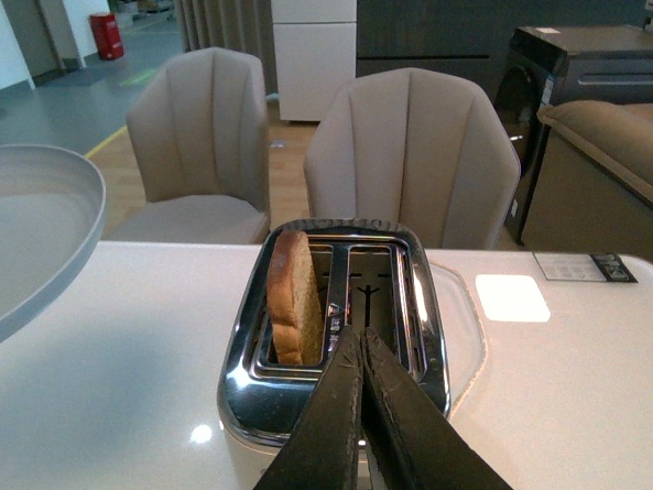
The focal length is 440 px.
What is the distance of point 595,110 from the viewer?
151.1 cm

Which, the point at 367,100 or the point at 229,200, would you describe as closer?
the point at 367,100

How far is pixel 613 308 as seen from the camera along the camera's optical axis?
622 mm

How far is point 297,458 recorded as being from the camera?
0.206ft

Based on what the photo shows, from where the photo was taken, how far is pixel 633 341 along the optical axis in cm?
57.1

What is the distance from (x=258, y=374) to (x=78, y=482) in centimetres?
28.3

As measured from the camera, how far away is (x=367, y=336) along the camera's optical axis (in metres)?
0.094

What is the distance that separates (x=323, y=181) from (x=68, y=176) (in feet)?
2.520

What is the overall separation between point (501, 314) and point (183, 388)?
431 mm

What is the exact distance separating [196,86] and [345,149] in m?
0.577

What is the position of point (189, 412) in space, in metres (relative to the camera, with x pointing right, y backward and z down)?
(-0.153, -0.489, 0.188)

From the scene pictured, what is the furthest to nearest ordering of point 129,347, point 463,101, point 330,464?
point 463,101 → point 129,347 → point 330,464

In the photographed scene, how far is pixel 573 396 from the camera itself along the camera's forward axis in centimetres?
50.1

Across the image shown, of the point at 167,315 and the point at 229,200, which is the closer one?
the point at 167,315

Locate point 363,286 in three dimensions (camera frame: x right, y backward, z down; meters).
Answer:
(0.037, -0.438, 0.042)

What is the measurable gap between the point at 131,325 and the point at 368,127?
0.729 metres

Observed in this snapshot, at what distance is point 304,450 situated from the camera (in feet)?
0.210

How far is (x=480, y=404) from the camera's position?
19.30 inches

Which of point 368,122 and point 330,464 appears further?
point 368,122

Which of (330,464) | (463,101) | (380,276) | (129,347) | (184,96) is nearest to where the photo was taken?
(330,464)

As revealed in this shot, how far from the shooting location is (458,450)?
0.213ft

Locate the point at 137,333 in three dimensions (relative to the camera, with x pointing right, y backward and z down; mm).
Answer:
(-257, -591, 120)

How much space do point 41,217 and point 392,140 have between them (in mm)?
909
